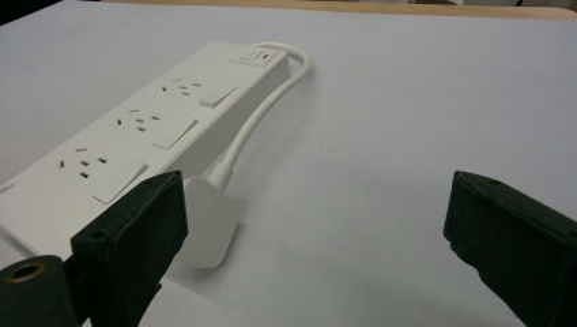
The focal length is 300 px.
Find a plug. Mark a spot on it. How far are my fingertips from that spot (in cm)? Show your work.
Where the fingertips would meet: pixel (311, 180), depth ~ 11.2 cm
Plug: pixel (211, 210), depth ~ 13.9 cm
Ahead = object depth - fingertip depth = 13.9 - 11.2 = 2.7 cm
Right of the fingertips ~ -4.5 cm
Down from the fingertips ~ 1.6 cm
Total distance = sqrt(ahead**2 + right**2 + down**2) = sqrt(2.7**2 + (-4.5)**2 + 1.6**2) = 5.5 cm
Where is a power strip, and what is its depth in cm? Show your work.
Position in the image: (169, 130)
Edge pixels: (16, 237), (284, 53)
Size in pixels = sqrt((284 - 16)**2 + (237 - 53)**2) = 325 px
Real size ~ 20.8 cm
Depth = focal length * real size / size in pixels = 300 * 20.8 / 325 = 19.2 cm
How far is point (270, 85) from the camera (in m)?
0.237
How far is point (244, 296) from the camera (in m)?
0.135
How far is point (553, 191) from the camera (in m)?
0.154
